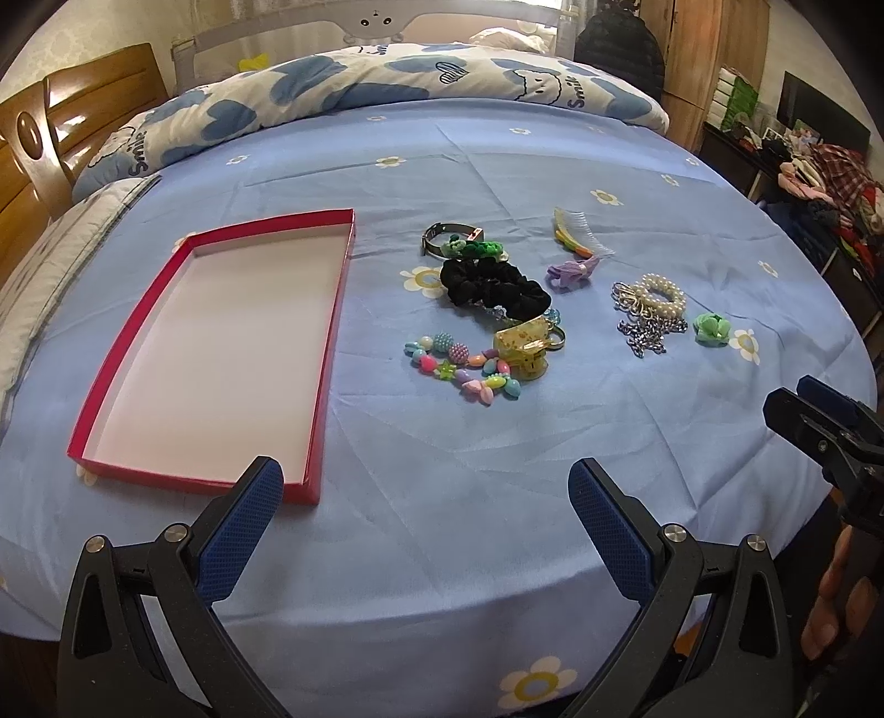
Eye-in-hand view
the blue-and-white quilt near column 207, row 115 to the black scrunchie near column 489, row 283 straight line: 87.4cm.
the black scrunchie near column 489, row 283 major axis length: 8.6cm.
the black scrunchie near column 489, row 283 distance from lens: 24.4cm.
